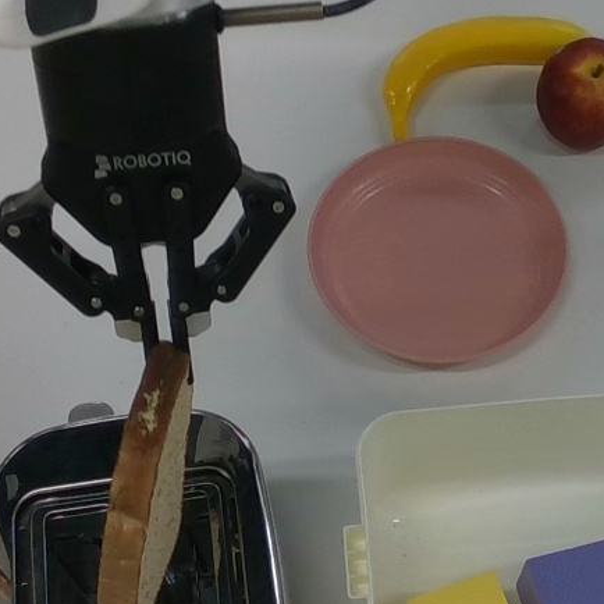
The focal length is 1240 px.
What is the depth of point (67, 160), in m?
0.517
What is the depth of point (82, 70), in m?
0.477
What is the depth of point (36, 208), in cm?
53.1
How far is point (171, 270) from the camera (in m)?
0.548
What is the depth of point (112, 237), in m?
0.533
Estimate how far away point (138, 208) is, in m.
0.535
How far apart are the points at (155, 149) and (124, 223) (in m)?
0.047
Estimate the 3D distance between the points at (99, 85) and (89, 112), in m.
0.012
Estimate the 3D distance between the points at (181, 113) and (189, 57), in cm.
2.2
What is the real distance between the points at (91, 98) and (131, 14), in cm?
3.6
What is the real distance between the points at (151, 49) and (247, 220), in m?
0.101
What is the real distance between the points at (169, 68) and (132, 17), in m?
0.023
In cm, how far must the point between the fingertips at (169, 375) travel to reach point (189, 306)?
4.6
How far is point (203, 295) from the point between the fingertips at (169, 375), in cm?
5.0
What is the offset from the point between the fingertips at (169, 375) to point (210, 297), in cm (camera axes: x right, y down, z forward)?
2.4, -3.6, -2.5
